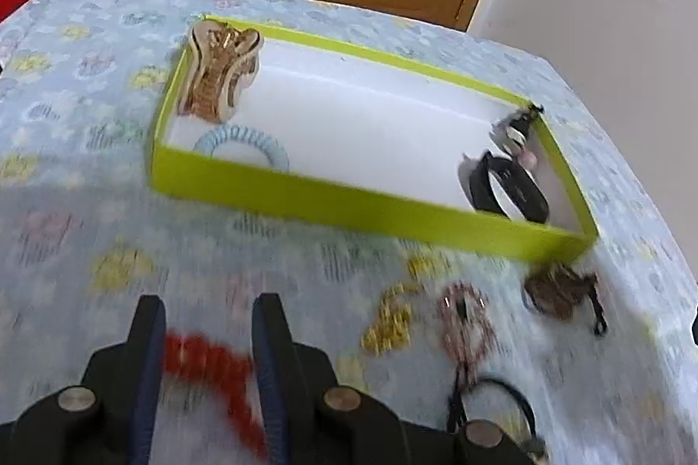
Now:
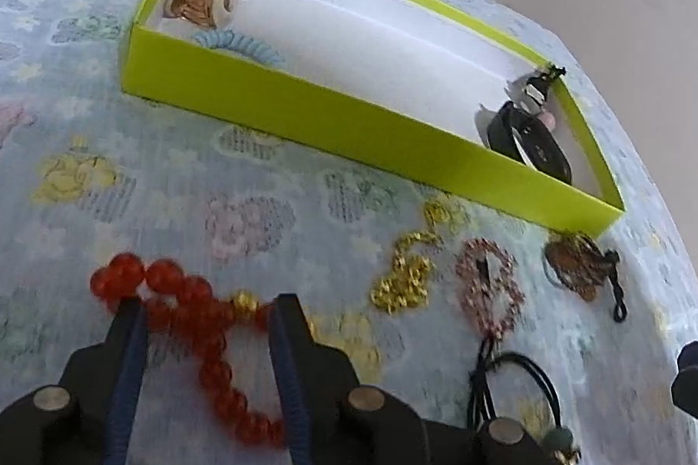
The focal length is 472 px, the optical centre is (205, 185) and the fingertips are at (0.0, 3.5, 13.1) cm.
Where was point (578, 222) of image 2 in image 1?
[554, 253]
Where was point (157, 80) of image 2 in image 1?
[178, 183]
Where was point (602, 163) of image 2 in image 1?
[578, 194]
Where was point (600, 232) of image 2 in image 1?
[578, 257]
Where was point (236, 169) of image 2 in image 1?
[248, 249]
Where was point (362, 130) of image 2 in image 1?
[348, 206]
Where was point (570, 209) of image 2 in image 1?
[544, 244]
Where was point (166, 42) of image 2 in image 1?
[182, 154]
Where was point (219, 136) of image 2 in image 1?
[233, 222]
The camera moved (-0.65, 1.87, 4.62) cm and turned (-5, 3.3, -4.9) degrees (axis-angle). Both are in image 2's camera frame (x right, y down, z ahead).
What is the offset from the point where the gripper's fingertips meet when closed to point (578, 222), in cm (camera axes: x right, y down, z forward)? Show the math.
In image 1: (554, 253)
Lens distortion: too large to triangulate
Estimated depth ≈ 19.7 cm
Right of the camera ≈ 20.3 cm
Down from the camera ≈ 2.0 cm
Offset = (right, down, depth) - fingertips = (20.3, 2.0, 19.7) - (0.0, 3.5, 13.1) = (20.3, -1.5, 6.6) cm
Would the fingertips close on that exact spot? no
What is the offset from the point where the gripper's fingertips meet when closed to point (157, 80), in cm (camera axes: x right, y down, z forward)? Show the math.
In image 1: (178, 183)
Lens distortion: small
Without the rotation = (178, 183) rotated by (5, -3.3, 4.9) degrees = (152, 138)
Disparity in y = 138 - 80 = 58 px
Pixels from centre = 138 - 185 = -47 px
Depth = (focal length · move down - pixels from centre · move ahead) / disparity = (472 · 1.87 - (-47) · 4.62) / 58 = (882.64 - (-217.14)) / 58 = 1099.78 / 58 = 19.0 cm
Right of the camera = (x - centre x) · depth / focal length = (157 - 205) · 19.0 / 472 = -1.9 cm
Down from the camera = (y - centre y) · depth / focal length = (80 - 185) · 19.0 / 472 = -4.2 cm
Offset = (right, down, depth) - fingertips = (-1.9, -4.2, 19.0) - (0.0, 3.5, 13.1) = (-1.9, -7.7, 5.9) cm
Would the fingertips close on that exact spot? no
